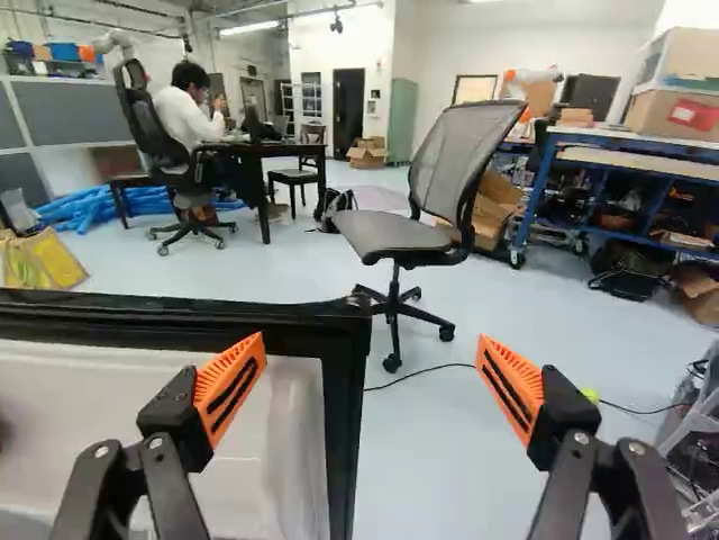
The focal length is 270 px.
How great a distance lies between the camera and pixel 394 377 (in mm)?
1146

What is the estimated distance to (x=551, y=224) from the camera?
2.070 metres

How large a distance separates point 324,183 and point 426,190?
1702 millimetres

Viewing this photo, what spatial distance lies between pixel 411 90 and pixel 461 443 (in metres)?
7.349

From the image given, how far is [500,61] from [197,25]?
22.212 feet

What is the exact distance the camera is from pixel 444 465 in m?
0.852

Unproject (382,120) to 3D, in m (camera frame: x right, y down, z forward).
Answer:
(0.252, -3.741, 6.190)

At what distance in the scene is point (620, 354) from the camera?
1.356 metres

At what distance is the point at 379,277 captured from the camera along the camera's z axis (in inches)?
75.41

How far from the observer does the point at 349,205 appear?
8.344ft

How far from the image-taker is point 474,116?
1078mm

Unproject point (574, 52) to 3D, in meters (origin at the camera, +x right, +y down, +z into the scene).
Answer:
(3.766, -4.269, 4.802)

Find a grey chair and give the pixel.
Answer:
[433,213]

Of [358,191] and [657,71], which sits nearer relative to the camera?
[657,71]

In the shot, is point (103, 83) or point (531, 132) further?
point (531, 132)

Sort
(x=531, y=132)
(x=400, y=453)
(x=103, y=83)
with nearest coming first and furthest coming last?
(x=400, y=453)
(x=103, y=83)
(x=531, y=132)

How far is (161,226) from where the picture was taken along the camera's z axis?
249.3 cm

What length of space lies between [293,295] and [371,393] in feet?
2.764
